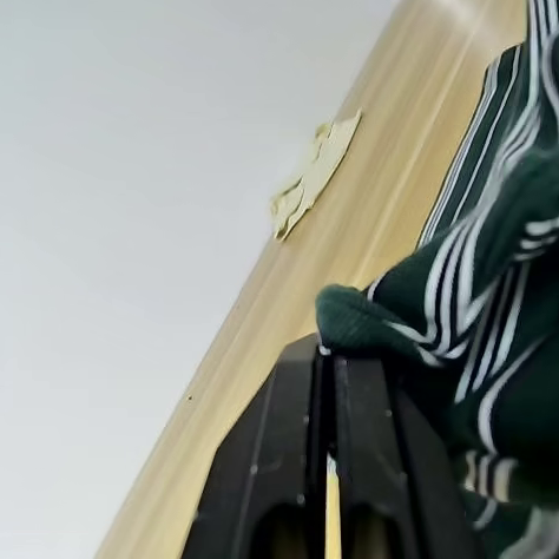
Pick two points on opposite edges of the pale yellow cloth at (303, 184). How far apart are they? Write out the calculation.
True size ≈ 20.5 cm
Opposite edges: (273, 231), (345, 120)
Size in the image = √((345 − 273)² + (231 − 120)²) = 132 px
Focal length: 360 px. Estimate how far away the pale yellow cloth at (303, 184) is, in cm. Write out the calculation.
Depth = focal length × true size ÷ size in the image = 360 × 20.5 ÷ 132 = 55.9 cm
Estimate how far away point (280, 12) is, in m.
0.585
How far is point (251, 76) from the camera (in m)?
0.572
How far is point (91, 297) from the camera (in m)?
0.492
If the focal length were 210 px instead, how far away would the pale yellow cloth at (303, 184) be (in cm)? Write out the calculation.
Depth = focal length × true size ÷ size in the image = 210 × 20.5 ÷ 132 = 32.6 cm
